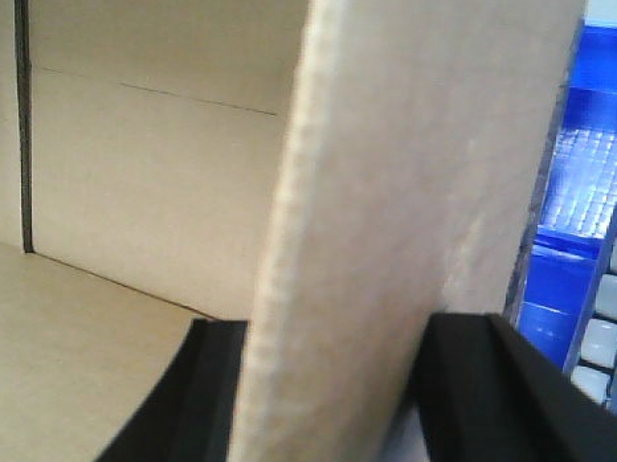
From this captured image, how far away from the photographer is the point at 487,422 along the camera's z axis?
0.080 metres

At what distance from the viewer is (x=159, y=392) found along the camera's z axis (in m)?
0.089

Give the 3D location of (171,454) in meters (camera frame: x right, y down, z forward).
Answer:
(-0.015, 0.024, 0.074)

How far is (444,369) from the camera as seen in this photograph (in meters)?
0.089

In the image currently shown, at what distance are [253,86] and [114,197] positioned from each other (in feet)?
0.377

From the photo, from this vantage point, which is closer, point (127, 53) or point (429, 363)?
point (429, 363)

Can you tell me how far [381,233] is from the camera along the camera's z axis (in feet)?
0.239

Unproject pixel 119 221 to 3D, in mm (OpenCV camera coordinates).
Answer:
(-109, -6, 385)

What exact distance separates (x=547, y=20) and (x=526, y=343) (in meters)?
0.067

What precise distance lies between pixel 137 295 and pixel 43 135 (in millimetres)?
113

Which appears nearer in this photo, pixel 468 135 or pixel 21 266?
pixel 468 135

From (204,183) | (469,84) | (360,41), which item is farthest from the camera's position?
(204,183)

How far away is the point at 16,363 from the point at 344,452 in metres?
0.271

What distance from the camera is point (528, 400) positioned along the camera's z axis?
0.081 metres

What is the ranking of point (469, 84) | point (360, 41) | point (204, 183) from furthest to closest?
point (204, 183) → point (469, 84) → point (360, 41)

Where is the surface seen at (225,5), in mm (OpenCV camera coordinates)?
(-42, -113, 324)

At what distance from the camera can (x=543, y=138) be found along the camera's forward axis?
0.550 feet

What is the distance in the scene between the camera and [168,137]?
35.9 cm

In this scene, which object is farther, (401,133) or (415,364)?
(415,364)

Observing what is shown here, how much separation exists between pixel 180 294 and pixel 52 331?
6.8 cm

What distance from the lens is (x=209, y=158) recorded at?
1.152 ft

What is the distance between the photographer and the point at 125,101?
0.367m

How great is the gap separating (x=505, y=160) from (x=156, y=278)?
0.941 ft
